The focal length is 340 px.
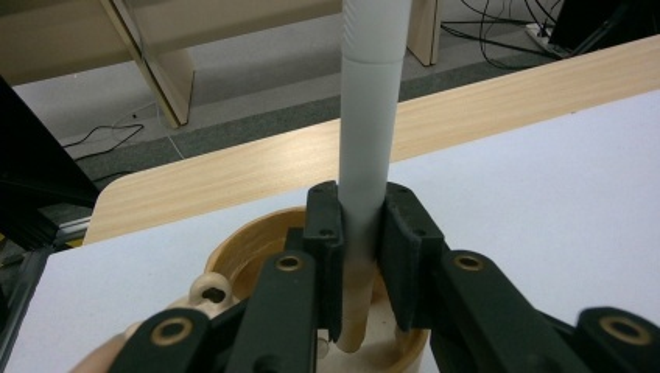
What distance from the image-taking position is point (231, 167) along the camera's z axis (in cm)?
30.8

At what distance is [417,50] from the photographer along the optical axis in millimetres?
1614

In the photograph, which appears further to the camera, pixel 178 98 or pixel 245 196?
pixel 178 98

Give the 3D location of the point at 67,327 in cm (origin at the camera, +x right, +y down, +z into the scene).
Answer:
(-15.2, 8.2, 19.5)

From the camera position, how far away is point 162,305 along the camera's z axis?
0.196m

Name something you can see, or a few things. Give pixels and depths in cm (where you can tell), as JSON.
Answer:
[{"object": "grey pen", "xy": [366, 156]}, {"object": "round wooden holder", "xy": [257, 240], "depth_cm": 13.2}]

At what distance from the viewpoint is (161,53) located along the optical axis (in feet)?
4.373

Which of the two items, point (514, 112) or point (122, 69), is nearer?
point (514, 112)

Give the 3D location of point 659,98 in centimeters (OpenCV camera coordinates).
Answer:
(25.8, -7.0, 26.3)

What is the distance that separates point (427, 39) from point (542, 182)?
4.883ft

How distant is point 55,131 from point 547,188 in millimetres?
2101

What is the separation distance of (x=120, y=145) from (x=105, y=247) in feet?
4.986

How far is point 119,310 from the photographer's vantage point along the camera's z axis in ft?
0.650

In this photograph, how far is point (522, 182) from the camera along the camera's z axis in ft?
0.735

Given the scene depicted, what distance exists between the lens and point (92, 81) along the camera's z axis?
1992 mm

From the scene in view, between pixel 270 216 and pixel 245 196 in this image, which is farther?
pixel 245 196

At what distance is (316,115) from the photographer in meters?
1.474

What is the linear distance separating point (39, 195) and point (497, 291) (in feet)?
4.226
